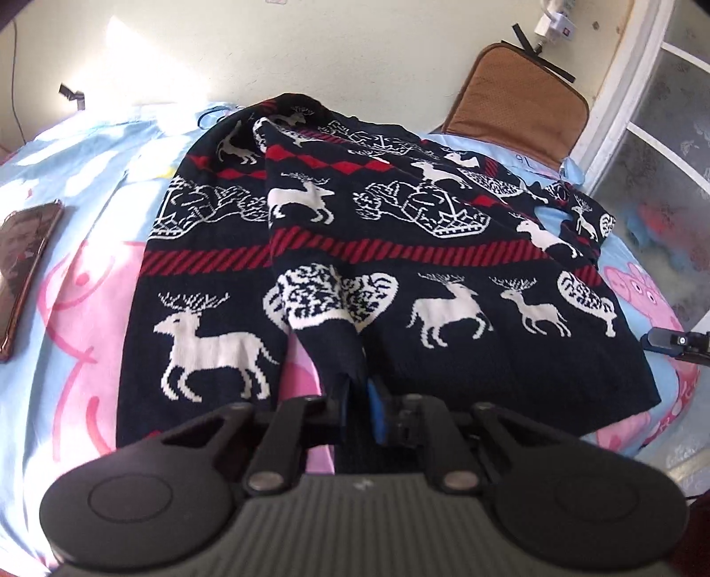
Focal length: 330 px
Which is the closer of the two, the spot at (159, 262) or the navy sweater located at (400, 249)? spot at (159, 262)
Say whether the brown cushion located at (519, 102) is located less than 40 cm from the camera that shot this. no
Taking depth into account, what's the distance between the navy sweater located at (400, 249) and the brown cushion located at (519, 102), in cm? Just the number. 55.3
closer one? the spot at (484, 201) / the spot at (380, 313) spot at (380, 313)
What's the camera's distance to the spot at (472, 337), in cm? Just the number. 19.8
What distance separates the spot at (231, 212) from the camera, in cm? Just the number. 22.9
In this picture, how far from the camera is the spot at (482, 74), in cm? Just the number. 47.5
How far is the spot at (591, 67) from me, looking through this camera, in cm? Just the number. 47.7
